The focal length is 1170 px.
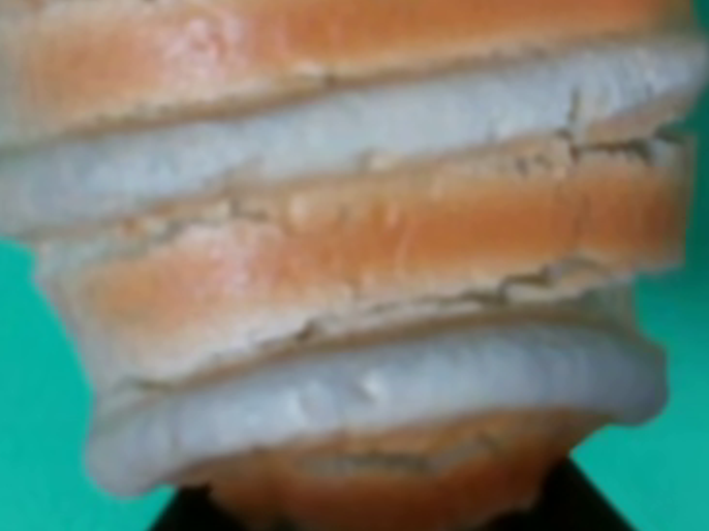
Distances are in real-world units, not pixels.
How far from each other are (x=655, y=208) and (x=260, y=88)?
0.03 m

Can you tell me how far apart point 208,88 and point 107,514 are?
244 millimetres

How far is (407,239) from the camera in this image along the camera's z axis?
85mm

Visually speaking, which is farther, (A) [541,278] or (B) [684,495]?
(B) [684,495]

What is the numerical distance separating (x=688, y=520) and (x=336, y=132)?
259 mm

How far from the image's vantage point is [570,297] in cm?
9.1

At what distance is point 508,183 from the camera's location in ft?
0.28

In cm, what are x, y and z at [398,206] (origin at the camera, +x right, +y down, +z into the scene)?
(0.3, -0.4, 8.4)

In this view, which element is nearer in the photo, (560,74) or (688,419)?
(560,74)

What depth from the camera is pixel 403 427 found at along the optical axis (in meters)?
0.09

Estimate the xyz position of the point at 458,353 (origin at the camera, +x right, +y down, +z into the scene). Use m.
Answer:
(0.008, 0.006, 0.086)

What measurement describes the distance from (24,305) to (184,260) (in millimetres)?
211

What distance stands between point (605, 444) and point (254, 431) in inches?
9.14

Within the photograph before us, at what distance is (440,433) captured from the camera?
0.09 m

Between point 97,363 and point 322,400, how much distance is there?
19 mm

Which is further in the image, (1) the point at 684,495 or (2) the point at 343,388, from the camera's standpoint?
(1) the point at 684,495

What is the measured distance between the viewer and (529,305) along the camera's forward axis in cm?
9.0

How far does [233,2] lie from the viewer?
8.0 cm

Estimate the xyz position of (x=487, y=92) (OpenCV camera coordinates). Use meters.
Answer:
(0.009, -0.012, 0.083)

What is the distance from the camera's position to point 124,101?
3.27 inches

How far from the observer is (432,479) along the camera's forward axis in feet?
0.29
